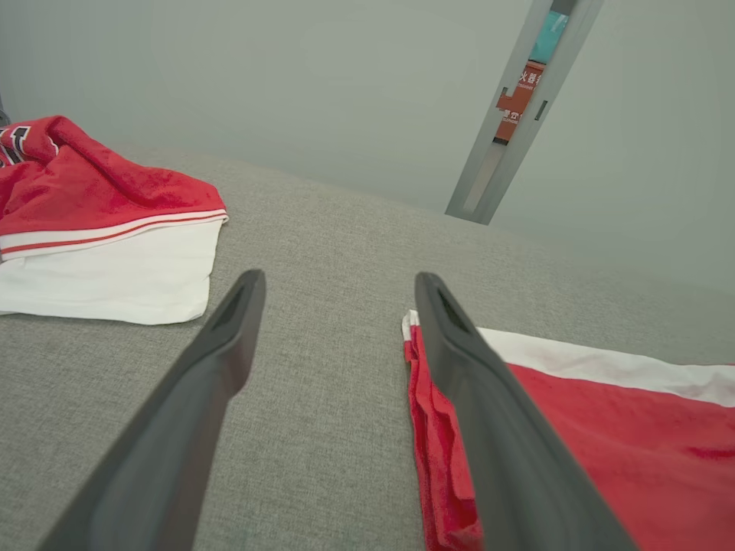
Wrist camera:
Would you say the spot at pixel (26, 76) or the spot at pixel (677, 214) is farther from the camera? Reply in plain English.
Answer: The more distant is the spot at pixel (677, 214).
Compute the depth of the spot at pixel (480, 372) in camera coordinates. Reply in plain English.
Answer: 0.077 metres, roughly.
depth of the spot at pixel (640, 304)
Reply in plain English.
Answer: 0.409 metres, roughly.
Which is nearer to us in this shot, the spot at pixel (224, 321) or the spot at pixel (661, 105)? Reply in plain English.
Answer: The nearer one is the spot at pixel (224, 321).
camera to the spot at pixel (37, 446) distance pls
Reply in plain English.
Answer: 0.159 metres.
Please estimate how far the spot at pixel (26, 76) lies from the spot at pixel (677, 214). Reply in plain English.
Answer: The distance is about 1.338 metres.
